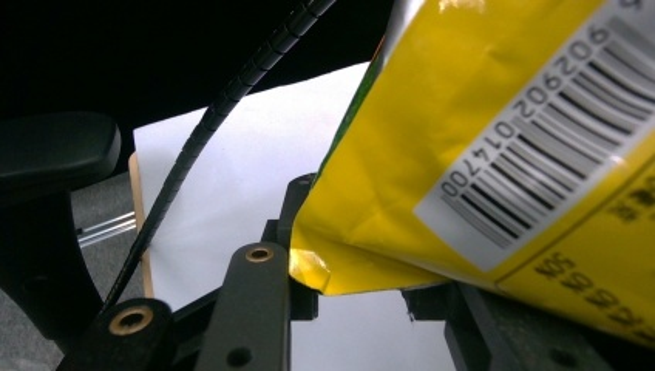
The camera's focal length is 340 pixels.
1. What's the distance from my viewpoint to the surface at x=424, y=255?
62 mm
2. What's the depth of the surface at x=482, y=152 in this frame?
51 mm
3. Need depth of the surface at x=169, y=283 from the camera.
243 mm
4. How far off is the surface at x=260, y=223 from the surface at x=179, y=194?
89 mm
